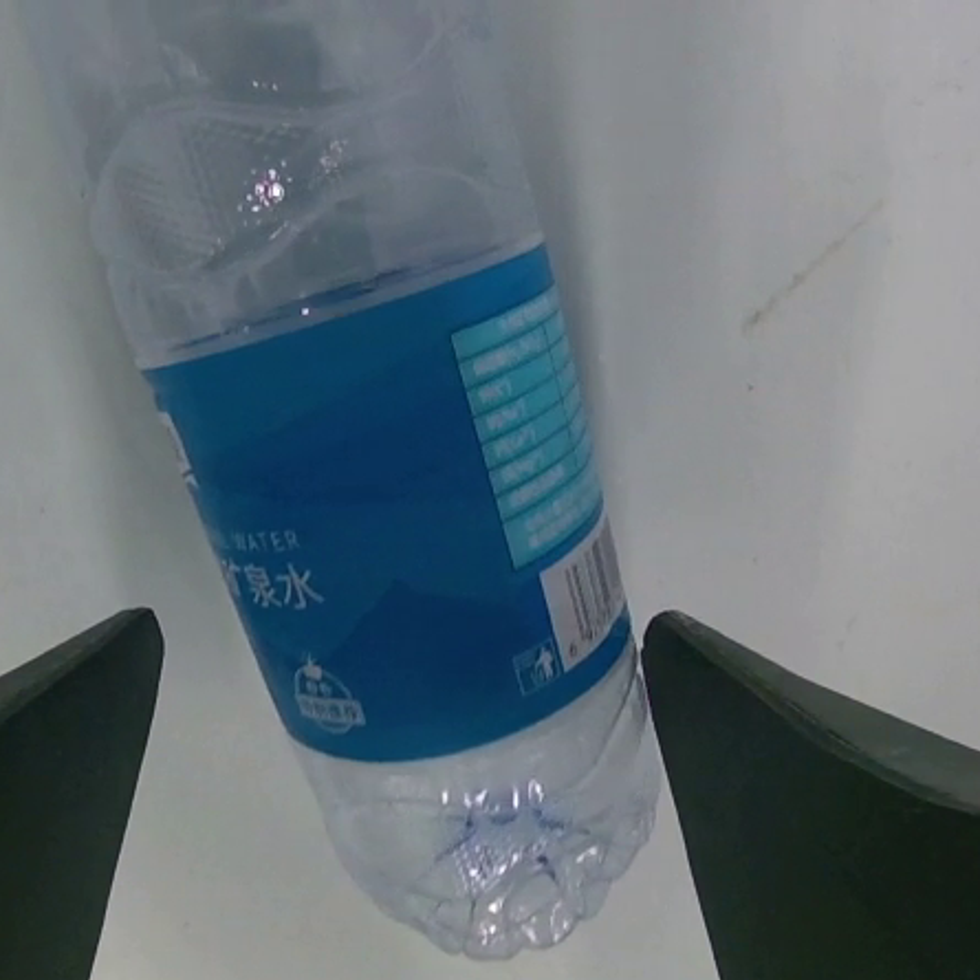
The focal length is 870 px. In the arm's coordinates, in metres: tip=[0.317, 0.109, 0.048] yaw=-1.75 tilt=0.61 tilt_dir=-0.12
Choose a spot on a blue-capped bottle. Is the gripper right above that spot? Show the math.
Blue-capped bottle: at (300, 175)
Spot straight below the gripper: (399, 631)
Gap right in the image: about -0.011 m
Gap up in the image: about 0.071 m
Image right, in the arm's axes = (cos(yaw), sin(yaw)) = (cos(-1.75), sin(-1.75)) = (-0.178, -0.984)
Image up, in the arm's axes = (-sin(yaw), cos(yaw)) = (0.984, -0.178)
Move = gap right * image right + gap up * image up = -0.011 * (-0.178, -0.984) + 0.071 * (0.984, -0.178) = (0.072, -0.002) m
Goal = tip + move = (0.317, 0.109) + (0.072, -0.002) = (0.389, 0.107) m
Distance to move = sqrt(0.072^2 + (-0.002)^2) = 0.072 m
Lined up (within 0.02 m)? 0.072 >= 0.02, so no
